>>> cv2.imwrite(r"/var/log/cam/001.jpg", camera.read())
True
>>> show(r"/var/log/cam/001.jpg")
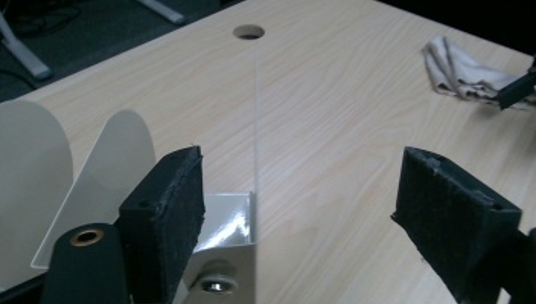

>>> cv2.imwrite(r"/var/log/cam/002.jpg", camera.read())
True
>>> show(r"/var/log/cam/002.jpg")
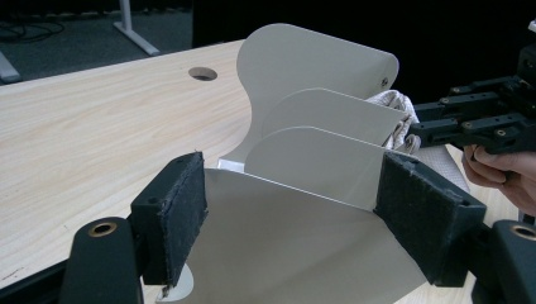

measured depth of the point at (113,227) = 6.4 centimeters
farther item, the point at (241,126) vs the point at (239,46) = the point at (239,46)
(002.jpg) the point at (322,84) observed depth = 26.5 centimeters
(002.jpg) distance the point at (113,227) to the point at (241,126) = 34.0 centimeters
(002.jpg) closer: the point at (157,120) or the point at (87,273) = the point at (87,273)
